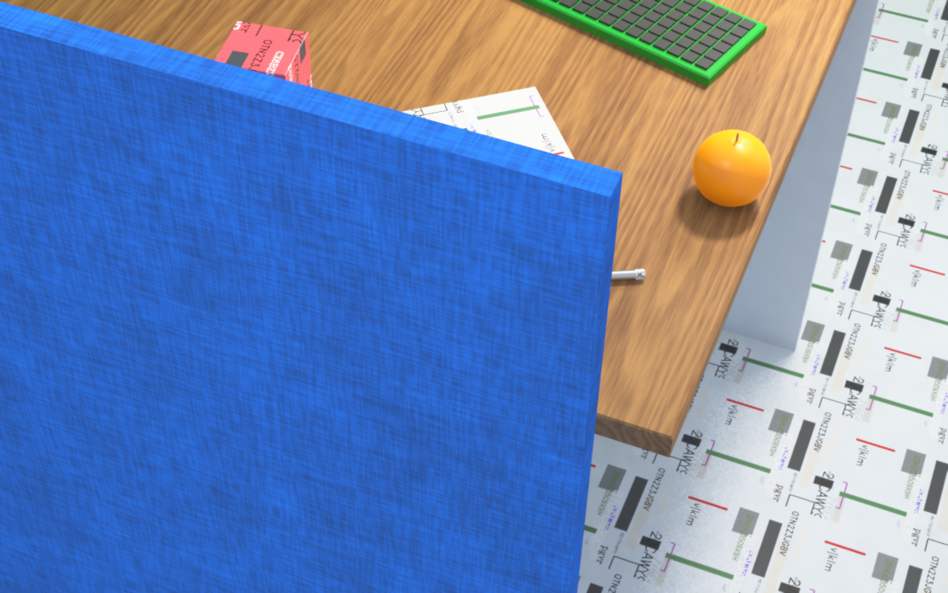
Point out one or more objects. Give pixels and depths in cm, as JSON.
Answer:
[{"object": "battery", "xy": [628, 275], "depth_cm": 157.7}]

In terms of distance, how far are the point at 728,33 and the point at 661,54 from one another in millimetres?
90

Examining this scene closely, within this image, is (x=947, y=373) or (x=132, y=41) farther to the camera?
(x=947, y=373)

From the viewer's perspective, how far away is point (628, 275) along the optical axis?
1.577m

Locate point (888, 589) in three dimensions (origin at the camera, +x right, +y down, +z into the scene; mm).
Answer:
(620, 439, 2370)

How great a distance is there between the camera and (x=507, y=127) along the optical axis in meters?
1.708

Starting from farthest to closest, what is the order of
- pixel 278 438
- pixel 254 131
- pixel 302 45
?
pixel 302 45 → pixel 278 438 → pixel 254 131

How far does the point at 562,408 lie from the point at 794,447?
1.710 metres

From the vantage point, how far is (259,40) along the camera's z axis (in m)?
1.513

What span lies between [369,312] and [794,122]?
95.1cm

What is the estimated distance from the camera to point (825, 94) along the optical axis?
232.4 cm

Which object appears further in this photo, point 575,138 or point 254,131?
point 575,138

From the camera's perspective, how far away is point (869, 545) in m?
2.425

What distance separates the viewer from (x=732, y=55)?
1.822m

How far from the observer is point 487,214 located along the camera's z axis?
2.744 feet

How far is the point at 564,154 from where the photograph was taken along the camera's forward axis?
5.504 feet

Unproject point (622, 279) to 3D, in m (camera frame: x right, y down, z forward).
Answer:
(0.148, -0.017, 1.579)

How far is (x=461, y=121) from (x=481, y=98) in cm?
4.6
